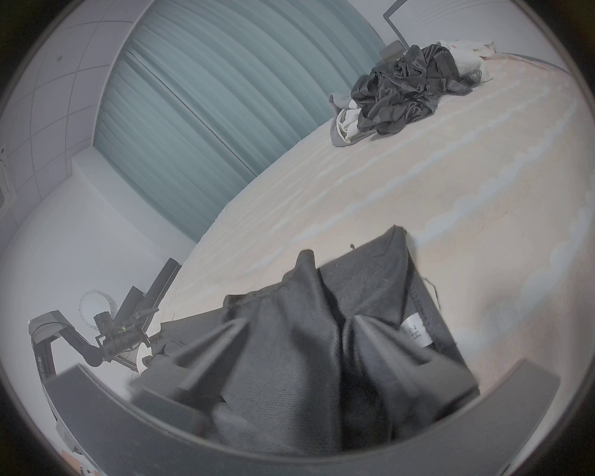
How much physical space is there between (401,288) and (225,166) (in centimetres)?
186.5

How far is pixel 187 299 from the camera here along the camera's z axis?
0.390 m

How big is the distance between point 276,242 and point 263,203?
252 mm

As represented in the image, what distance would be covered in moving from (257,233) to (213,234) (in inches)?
24.85

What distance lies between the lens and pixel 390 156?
19.0cm

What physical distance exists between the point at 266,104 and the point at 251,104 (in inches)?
5.51

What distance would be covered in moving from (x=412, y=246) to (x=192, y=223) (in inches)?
103.34

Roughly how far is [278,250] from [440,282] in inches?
7.37

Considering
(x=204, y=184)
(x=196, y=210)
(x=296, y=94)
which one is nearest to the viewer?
(x=296, y=94)

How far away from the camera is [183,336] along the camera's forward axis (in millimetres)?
239

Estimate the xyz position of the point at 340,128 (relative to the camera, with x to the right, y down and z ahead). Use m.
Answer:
(0.096, -0.247, 0.312)

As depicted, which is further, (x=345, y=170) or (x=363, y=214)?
(x=345, y=170)

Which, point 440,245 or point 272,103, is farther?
point 272,103

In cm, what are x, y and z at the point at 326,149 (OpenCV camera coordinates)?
(8.4, -25.6, 42.2)

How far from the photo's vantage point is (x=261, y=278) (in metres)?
0.206

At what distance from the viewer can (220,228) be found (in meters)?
0.752

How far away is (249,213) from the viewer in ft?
1.715

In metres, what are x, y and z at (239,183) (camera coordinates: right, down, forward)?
(-0.647, -0.612, 1.683)

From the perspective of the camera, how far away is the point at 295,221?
0.249m

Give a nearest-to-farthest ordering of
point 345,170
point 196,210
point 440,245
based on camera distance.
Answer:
point 440,245 < point 345,170 < point 196,210

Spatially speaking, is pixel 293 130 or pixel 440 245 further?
pixel 293 130

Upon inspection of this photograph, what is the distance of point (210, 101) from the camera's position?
109.2cm

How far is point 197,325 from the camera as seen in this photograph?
22.7cm
